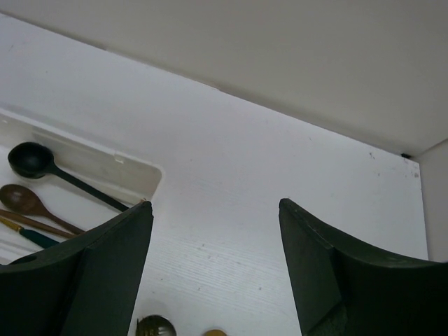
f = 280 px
Prompt: Should the jaws be shifted right to match up with the green-handled utensil? True or false?
Response: False

Prompt: What direction, left or right, puts the gripper in line with the black spoon at (31,160)?
Response: For the black spoon at (31,160), it's left.

Prompt: How far apart sideways are the gripper tips and the brown spoon at (17,197), and in what direction?
Response: About 26.2 cm left.

Prompt: How much further along its pointing direction must the tool tip go to reach the level of the brown spoon at (17,197)?
Response: Looks like 11.9 cm.

Prompt: What advance is still needed to bring the fingertips level with the green-handled utensil?
Response: I'd say 7.7 cm.

